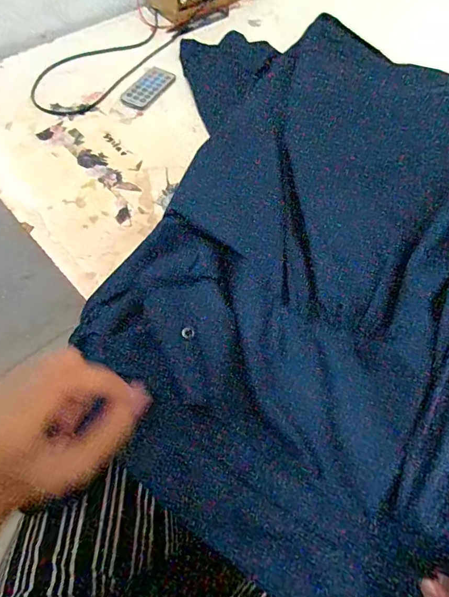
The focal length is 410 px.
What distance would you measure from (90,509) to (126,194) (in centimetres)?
35.3

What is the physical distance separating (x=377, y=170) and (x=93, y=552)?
51.4 centimetres

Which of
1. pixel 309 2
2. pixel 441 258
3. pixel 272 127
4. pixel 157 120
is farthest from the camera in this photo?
pixel 309 2

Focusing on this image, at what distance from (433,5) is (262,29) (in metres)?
0.360

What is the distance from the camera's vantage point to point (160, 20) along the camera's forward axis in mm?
625

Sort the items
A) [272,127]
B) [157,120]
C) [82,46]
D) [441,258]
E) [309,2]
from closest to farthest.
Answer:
[441,258]
[272,127]
[157,120]
[82,46]
[309,2]

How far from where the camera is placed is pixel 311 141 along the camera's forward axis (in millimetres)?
471

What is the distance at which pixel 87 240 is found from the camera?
447 mm

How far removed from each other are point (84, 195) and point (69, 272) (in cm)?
10.1

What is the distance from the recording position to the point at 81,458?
248 millimetres

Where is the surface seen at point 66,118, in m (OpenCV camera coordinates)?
(-0.204, -0.234, 0.525)

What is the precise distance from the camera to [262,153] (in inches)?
17.88

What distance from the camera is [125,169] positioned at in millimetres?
497

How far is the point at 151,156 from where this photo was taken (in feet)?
1.667

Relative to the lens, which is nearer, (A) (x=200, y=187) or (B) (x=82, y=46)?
(A) (x=200, y=187)

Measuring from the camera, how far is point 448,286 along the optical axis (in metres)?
0.379

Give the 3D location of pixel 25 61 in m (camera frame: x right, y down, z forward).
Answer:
(-0.280, -0.334, 0.567)

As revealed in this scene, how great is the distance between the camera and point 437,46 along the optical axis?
2.321 feet

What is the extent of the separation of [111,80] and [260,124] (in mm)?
239

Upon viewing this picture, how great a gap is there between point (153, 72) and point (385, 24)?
1.477ft

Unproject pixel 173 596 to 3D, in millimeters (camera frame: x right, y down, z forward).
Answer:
(-54, 312, 450)

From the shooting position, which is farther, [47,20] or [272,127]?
[47,20]

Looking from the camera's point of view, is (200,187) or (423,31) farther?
(423,31)
